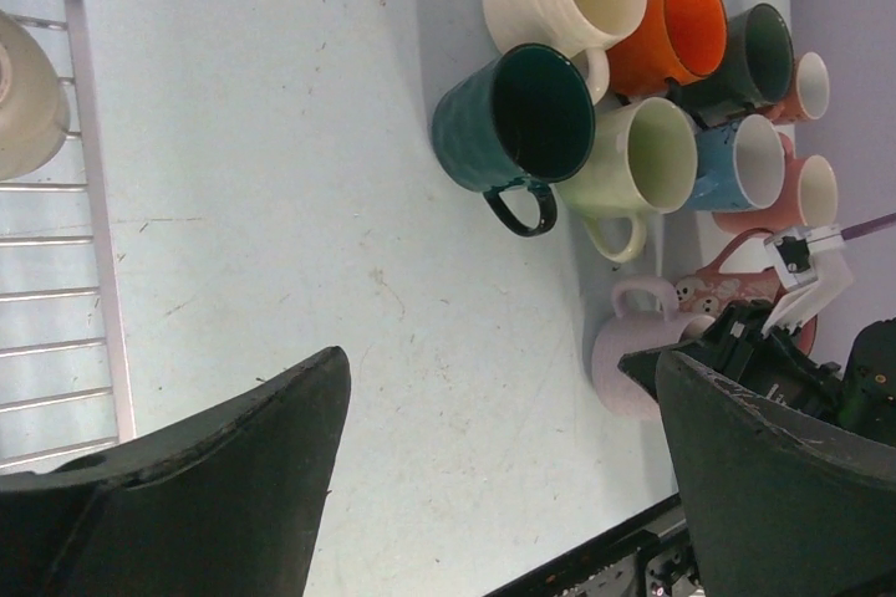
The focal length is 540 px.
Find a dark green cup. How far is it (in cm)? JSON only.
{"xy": [500, 149], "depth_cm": 32.8}
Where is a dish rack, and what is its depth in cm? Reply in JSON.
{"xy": [54, 398], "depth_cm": 26.9}
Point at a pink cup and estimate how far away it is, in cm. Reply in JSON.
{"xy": [640, 330], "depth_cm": 45.6}
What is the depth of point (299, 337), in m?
0.341
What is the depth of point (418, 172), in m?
0.387
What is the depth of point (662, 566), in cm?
54.8
